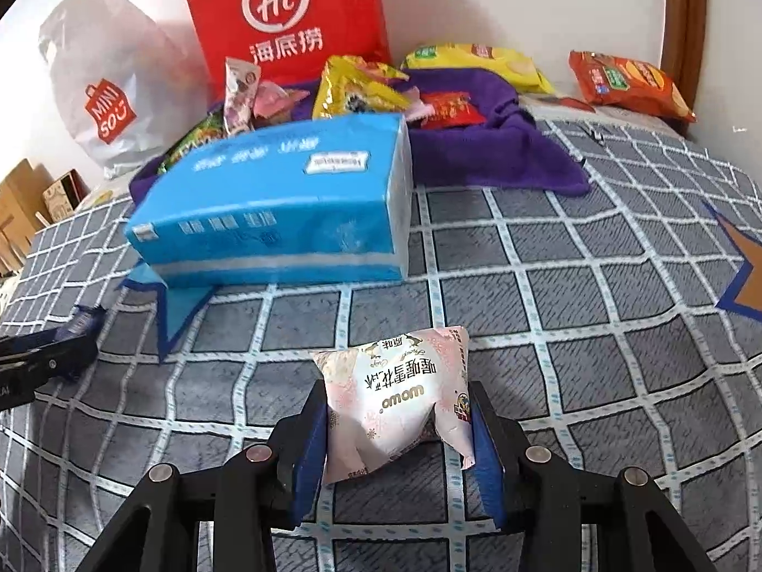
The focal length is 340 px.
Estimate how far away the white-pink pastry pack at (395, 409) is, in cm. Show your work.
Physical size ≈ 3.9 cm
Opposite edges: (389, 338), (400, 455)
Size in the image = √((400 − 389)² + (455 − 338)²) = 118 px
Depth = focal length × physical size ÷ size in the image = 340 × 3.9 ÷ 118 = 11.2 cm
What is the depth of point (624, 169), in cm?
21.4
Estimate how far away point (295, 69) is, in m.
0.323
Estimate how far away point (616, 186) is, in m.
0.197
